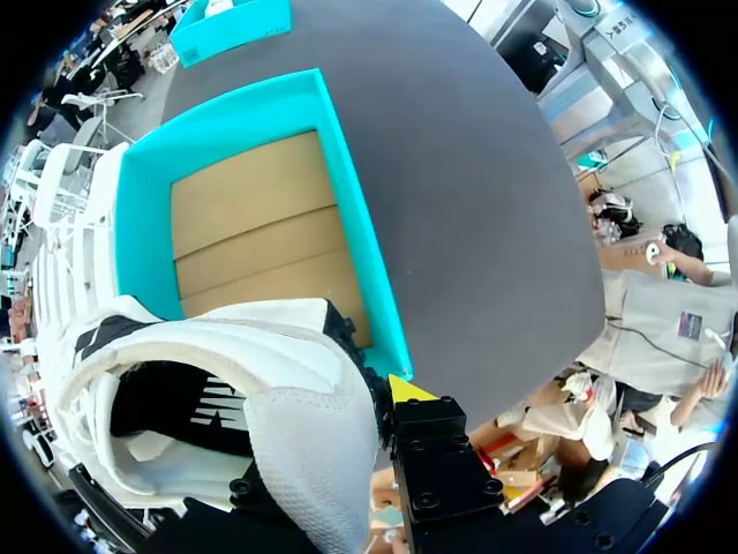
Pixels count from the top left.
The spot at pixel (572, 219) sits 42.9 centimetres from the camera.
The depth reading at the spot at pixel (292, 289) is 33.2 centimetres.
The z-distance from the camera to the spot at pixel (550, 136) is 43.6 centimetres.
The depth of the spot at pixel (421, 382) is 35.9 centimetres.
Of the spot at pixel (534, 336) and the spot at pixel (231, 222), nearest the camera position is the spot at pixel (231, 222).
